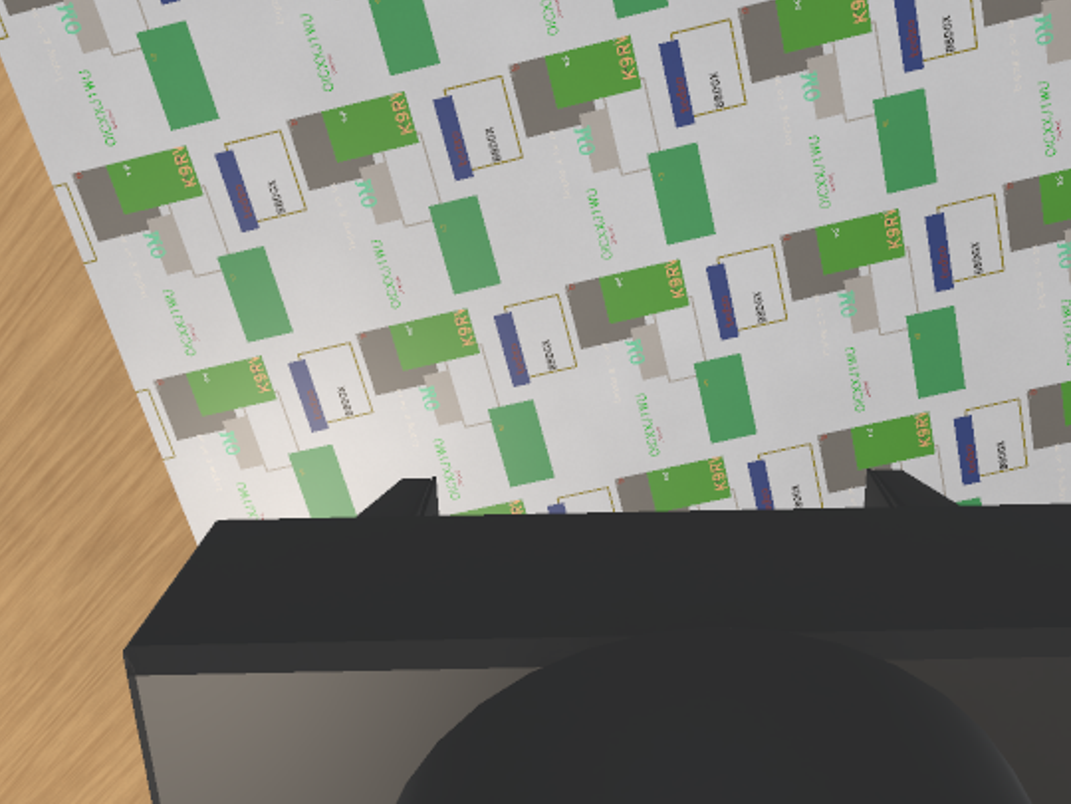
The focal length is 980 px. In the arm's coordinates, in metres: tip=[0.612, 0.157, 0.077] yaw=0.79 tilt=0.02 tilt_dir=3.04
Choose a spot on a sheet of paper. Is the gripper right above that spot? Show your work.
Sheet of paper: at (665, 181)
Spot straight below the gripper: (636, 354)
Gap right in the image: about 0.007 m
Gap up in the image: about 0.044 m
Image right, in the arm's axes = (cos(yaw), sin(yaw)) = (cos(0.79), sin(0.79)) = (0.704, 0.710)
Image up, in the arm's axes = (-sin(yaw), cos(yaw)) = (-0.710, 0.704)
Move = gap right * image right + gap up * image up = 0.007 * (0.704, 0.710) + 0.044 * (-0.710, 0.704) = (-0.026, 0.036) m
New position = tip + move = (0.612, 0.157) + (-0.026, 0.036) = (0.586, 0.193) m
Length of the move = sqrt((-0.026)^2 + 0.036^2) = 0.044 m
Lined up (within 0.02 m)? 0.044 >= 0.02, so no
